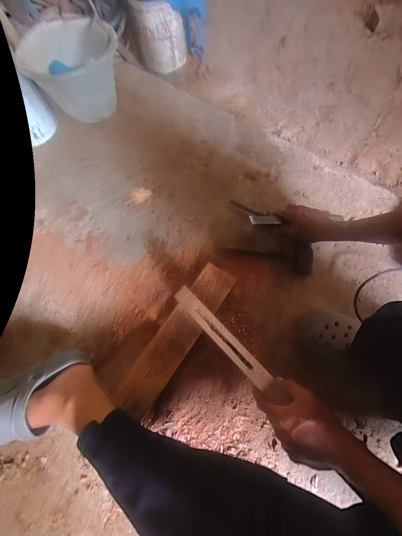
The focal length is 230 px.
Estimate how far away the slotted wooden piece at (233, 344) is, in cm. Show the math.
Edge pixels: (177, 293), (287, 404)
Real span ≈ 27.8 cm
Apparent span = sqrt((287 - 177)^2 + (404 - 293)^2) = 156 px
Distance = focal length * real span / apparent span = 230 * 27.8 / 156 = 41.0 cm
